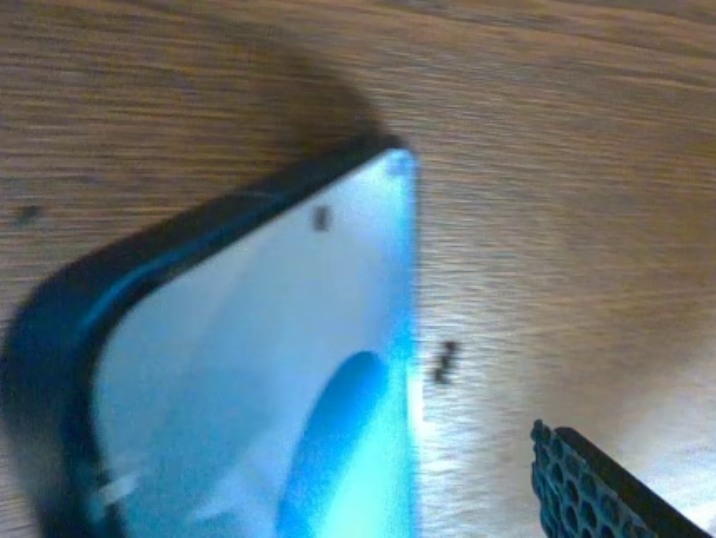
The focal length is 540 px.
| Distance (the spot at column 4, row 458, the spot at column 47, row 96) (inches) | 2.6 |
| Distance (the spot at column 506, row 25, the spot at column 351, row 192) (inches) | 1.9 |
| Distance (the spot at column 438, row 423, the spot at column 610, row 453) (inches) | 2.7 |
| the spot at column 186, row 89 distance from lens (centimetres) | 9.1 |
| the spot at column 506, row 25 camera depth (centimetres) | 10.4 |
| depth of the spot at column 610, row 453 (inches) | 6.4 |
